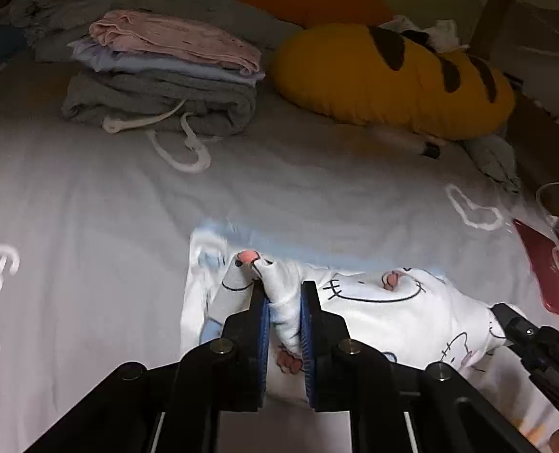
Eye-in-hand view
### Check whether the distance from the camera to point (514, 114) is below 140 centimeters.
Yes

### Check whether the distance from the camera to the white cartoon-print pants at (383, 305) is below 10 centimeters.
No

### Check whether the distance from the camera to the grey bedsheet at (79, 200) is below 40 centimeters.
Yes

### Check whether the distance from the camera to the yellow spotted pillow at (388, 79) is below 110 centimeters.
Yes

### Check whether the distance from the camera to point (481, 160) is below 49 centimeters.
No

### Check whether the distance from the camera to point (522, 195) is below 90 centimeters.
Yes

